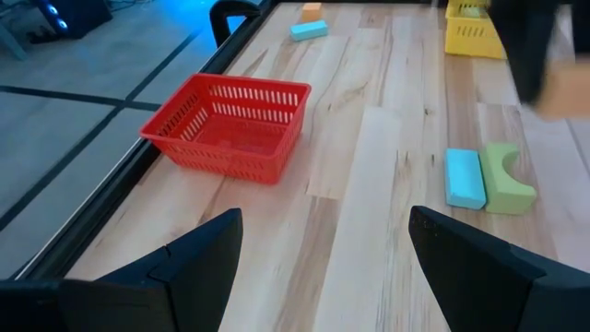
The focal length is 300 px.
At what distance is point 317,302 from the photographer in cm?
23.1

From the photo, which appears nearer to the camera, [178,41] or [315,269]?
[315,269]

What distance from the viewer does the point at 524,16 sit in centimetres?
18.7

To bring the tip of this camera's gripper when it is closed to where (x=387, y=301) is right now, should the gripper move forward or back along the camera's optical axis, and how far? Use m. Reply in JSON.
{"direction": "forward", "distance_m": 0.117}

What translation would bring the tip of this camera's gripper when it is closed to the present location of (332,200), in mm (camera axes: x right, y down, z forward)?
(23, 11, 183)

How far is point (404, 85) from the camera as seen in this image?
40.1cm

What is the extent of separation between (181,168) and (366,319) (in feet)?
0.812

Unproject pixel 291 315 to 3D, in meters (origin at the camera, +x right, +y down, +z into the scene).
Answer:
(-0.005, 0.111, 0.226)

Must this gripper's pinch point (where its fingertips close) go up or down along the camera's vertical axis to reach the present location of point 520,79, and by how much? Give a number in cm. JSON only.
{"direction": "up", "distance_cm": 7.9}

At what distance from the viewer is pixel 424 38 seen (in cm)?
47.7

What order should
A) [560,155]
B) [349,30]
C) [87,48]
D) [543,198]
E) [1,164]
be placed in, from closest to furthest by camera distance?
[543,198] < [560,155] < [349,30] < [1,164] < [87,48]

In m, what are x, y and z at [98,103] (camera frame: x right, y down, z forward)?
(-1.340, -0.440, 1.985)

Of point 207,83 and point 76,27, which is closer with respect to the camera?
point 207,83

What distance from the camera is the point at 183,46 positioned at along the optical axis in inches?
94.76

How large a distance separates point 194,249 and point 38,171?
6.822 feet

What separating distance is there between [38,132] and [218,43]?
1921 millimetres

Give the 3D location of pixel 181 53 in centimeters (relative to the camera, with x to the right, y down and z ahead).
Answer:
(-92.0, -91.7, 234.1)

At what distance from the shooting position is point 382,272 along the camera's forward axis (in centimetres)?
24.1

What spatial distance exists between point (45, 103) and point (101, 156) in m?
0.869

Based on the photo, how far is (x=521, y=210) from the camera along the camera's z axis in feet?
0.826

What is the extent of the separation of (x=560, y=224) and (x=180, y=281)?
0.314 meters

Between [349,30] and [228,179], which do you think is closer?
[228,179]

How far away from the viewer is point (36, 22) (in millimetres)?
2743

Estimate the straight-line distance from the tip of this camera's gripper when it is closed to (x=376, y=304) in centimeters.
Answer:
15.2

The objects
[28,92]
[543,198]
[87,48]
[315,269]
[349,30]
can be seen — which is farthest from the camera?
[87,48]

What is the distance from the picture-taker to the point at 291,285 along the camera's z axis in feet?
0.792

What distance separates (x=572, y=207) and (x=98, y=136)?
207.8 centimetres
